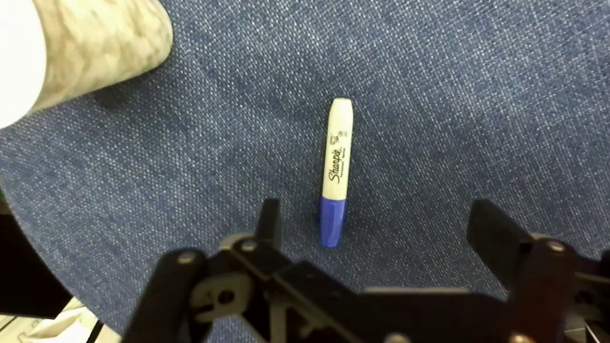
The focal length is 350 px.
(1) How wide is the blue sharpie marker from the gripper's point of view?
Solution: The width of the blue sharpie marker is 0.021 m.
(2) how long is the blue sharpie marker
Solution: The length of the blue sharpie marker is about 0.135 m.
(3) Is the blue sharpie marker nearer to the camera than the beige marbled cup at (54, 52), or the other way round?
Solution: Between the beige marbled cup at (54, 52) and the blue sharpie marker, the one more in the foreground is the beige marbled cup.
